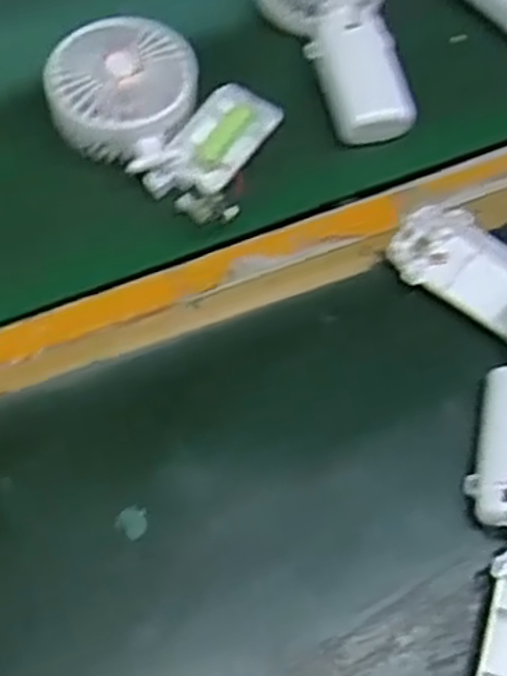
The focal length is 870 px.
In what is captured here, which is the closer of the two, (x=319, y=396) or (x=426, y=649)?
(x=426, y=649)

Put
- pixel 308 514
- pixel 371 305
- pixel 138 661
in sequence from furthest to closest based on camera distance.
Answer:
pixel 371 305, pixel 308 514, pixel 138 661

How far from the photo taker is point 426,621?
433mm

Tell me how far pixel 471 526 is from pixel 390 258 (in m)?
0.17

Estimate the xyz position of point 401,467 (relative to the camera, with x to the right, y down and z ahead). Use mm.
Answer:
(83, 73, 483)

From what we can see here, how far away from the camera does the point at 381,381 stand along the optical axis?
505 mm

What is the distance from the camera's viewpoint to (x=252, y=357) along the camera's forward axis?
49.9 cm

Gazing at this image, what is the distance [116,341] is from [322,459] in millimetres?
135

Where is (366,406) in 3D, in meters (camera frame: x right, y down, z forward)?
(0.064, 0.040, 0.498)

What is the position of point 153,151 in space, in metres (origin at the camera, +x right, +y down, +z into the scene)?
(-0.063, -0.113, 0.560)

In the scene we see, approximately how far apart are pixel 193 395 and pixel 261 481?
62 millimetres

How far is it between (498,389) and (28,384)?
263 mm

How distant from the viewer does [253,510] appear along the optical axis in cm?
46.6

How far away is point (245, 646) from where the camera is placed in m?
0.42

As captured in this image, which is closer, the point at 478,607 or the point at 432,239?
the point at 478,607

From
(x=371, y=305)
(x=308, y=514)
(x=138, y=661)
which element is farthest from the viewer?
(x=371, y=305)

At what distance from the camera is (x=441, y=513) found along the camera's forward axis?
1.550 ft

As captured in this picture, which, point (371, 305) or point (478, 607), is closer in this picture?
point (478, 607)

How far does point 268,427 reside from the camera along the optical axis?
486 millimetres

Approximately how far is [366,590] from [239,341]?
0.16m

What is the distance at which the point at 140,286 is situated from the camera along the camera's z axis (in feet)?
1.73

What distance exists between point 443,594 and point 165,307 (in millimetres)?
227

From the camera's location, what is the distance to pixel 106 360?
0.48m
